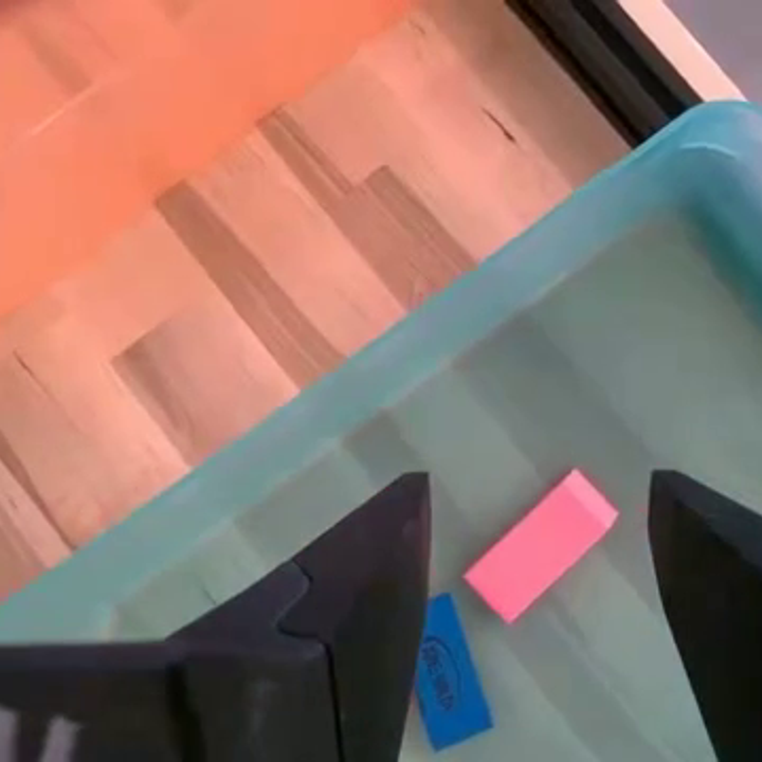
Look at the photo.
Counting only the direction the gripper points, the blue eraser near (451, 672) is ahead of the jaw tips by 6.9 cm.
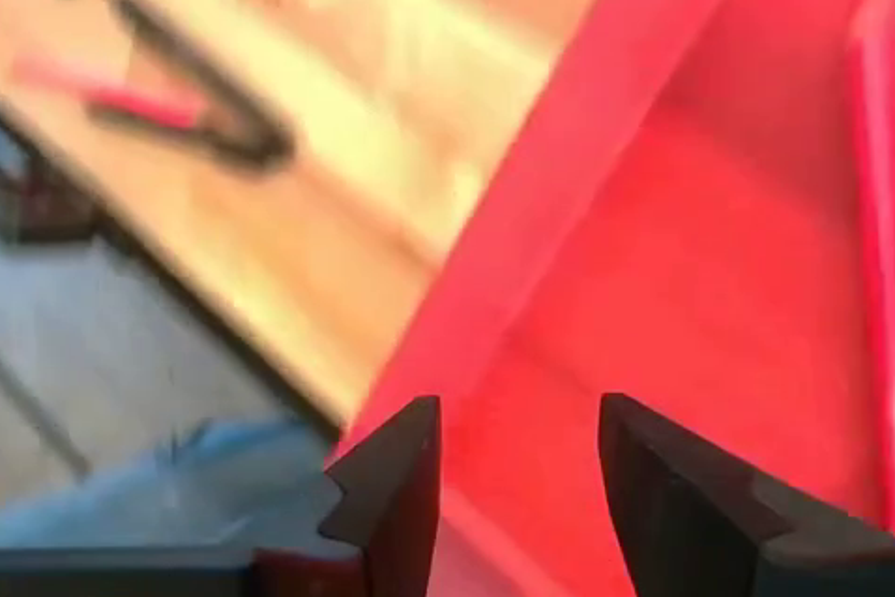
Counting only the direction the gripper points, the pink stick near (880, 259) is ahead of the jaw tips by 8.1 cm.
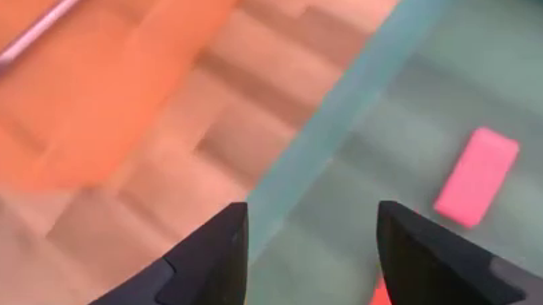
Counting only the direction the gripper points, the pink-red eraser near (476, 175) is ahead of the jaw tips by 10.6 cm.
